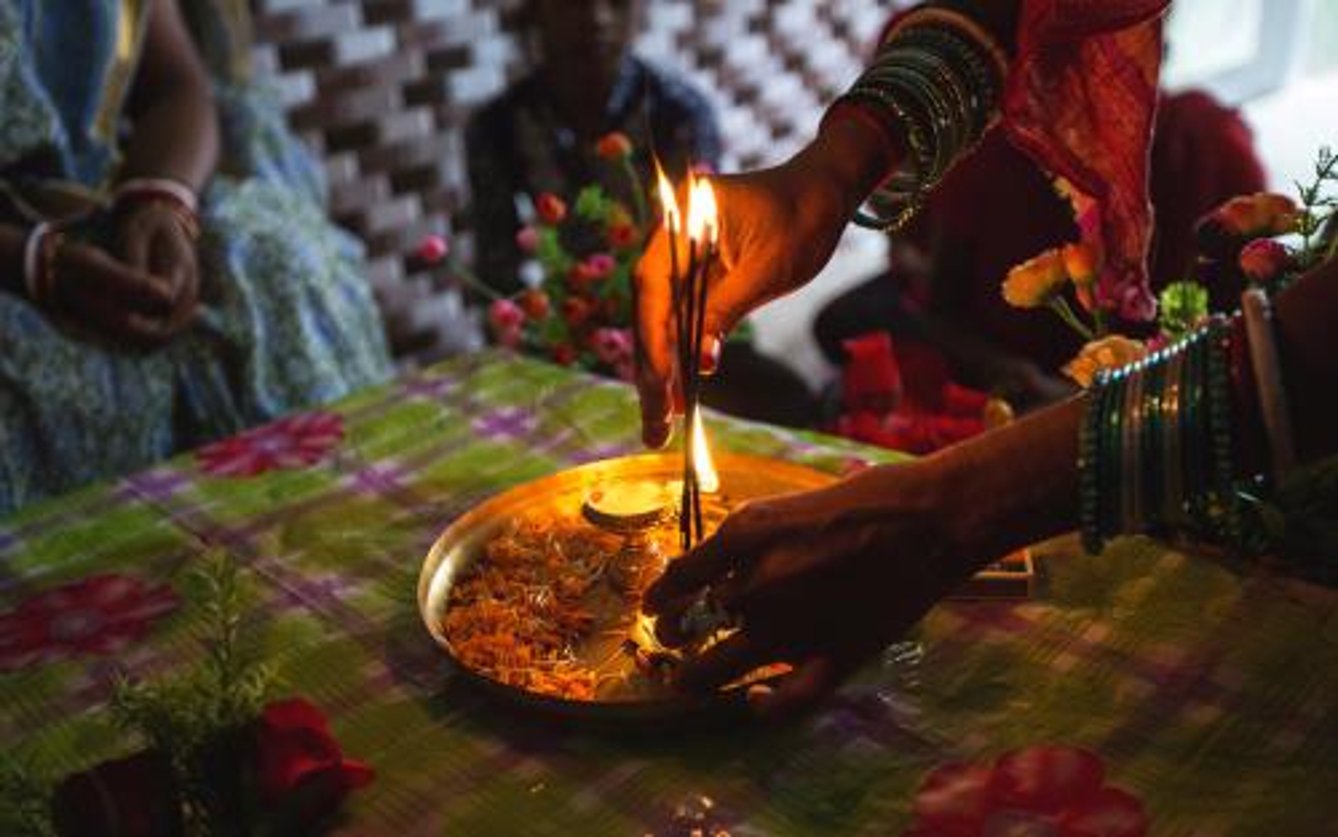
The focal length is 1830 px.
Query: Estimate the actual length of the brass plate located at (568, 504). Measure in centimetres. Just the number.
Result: 23.1
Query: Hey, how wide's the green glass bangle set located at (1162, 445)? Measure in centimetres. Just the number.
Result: 6.6
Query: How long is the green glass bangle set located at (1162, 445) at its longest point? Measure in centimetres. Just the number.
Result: 11.0
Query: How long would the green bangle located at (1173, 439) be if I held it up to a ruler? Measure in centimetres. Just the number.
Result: 7.6
